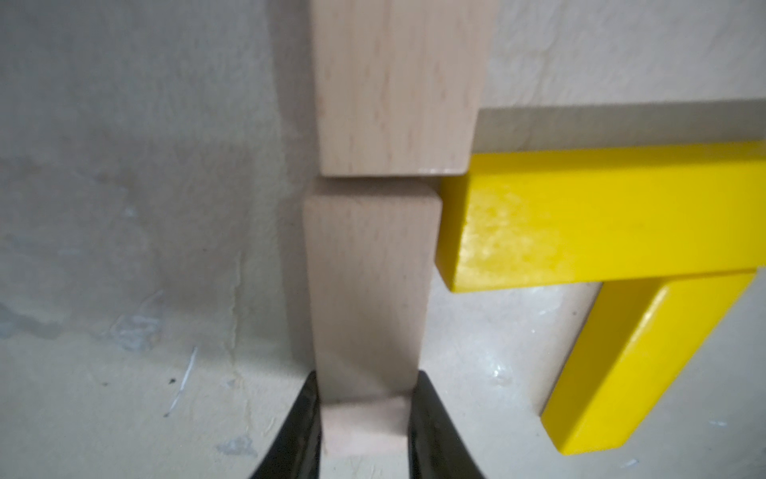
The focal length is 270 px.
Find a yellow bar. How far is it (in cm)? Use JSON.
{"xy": [652, 318], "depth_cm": 7.6}
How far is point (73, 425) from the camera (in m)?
0.098
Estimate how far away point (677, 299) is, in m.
0.072
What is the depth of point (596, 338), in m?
0.092
